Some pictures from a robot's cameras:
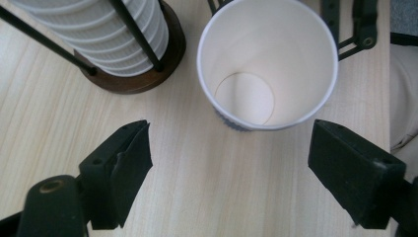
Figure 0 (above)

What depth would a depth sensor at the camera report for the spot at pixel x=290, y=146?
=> approximately 197 millimetres
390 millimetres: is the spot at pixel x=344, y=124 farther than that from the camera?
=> no
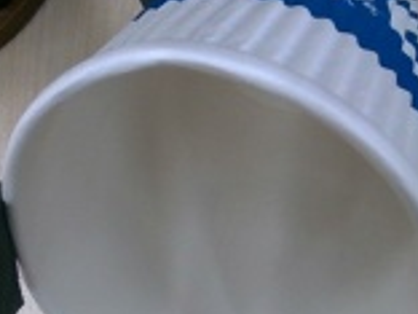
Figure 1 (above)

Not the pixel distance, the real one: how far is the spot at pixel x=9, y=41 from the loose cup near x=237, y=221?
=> approximately 121 millimetres
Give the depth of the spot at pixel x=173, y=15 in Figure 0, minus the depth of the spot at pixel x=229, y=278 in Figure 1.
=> 111 millimetres
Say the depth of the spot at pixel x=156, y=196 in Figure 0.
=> approximately 191 millimetres
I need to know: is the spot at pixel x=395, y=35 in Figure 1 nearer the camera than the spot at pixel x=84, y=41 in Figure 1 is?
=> yes
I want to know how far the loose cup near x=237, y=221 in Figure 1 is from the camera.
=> approximately 102 millimetres
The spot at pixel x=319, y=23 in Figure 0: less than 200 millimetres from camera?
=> yes
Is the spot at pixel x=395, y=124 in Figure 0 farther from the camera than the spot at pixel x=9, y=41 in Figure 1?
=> yes
